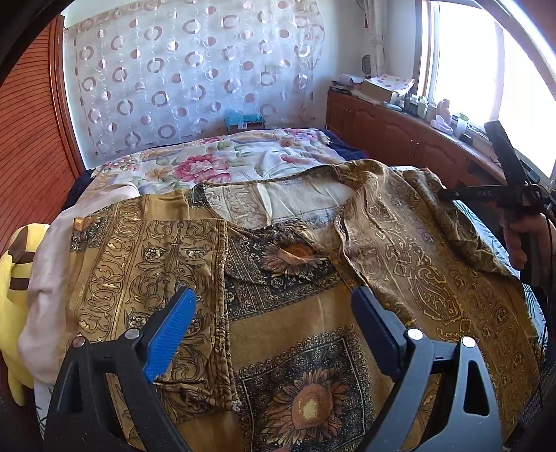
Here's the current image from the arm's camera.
Point to a scale, then give the depth in metres.
no scale in view
Give the pixel coordinates of a floral cover.
(x=222, y=163)
